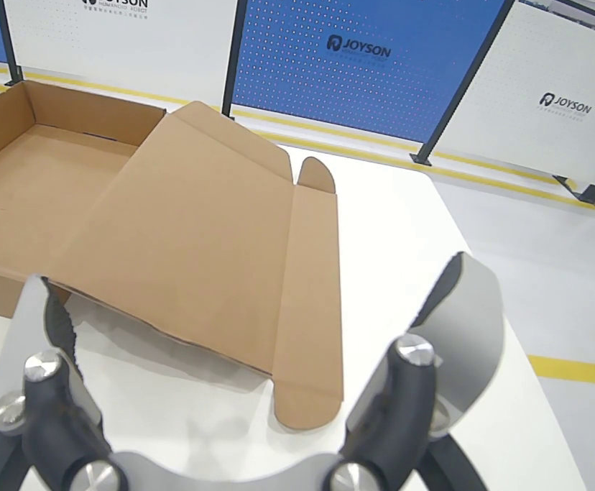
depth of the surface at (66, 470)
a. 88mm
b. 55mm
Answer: b
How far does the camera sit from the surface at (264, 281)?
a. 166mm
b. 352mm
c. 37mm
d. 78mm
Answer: b
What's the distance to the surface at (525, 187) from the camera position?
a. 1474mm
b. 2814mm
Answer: b
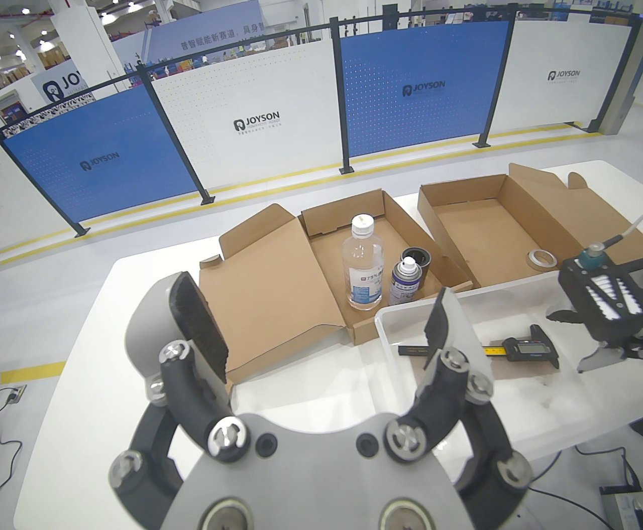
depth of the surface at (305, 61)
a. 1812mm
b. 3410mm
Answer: a
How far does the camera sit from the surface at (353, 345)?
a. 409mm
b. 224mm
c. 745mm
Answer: a
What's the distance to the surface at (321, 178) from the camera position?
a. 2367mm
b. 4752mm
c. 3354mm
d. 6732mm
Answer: a
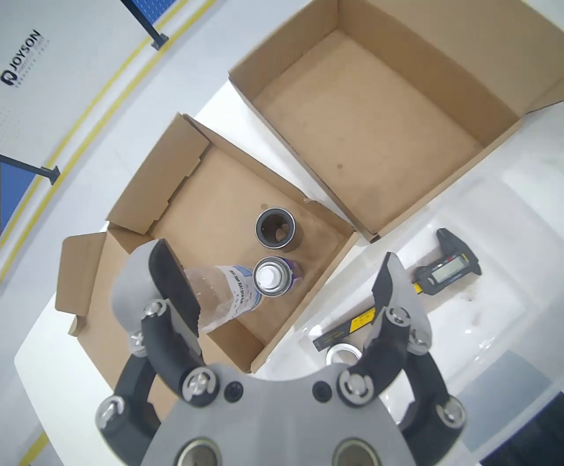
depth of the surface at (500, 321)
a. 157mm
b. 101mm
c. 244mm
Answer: c
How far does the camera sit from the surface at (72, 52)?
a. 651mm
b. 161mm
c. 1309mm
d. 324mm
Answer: c
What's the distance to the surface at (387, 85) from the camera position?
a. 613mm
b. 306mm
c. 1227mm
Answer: b
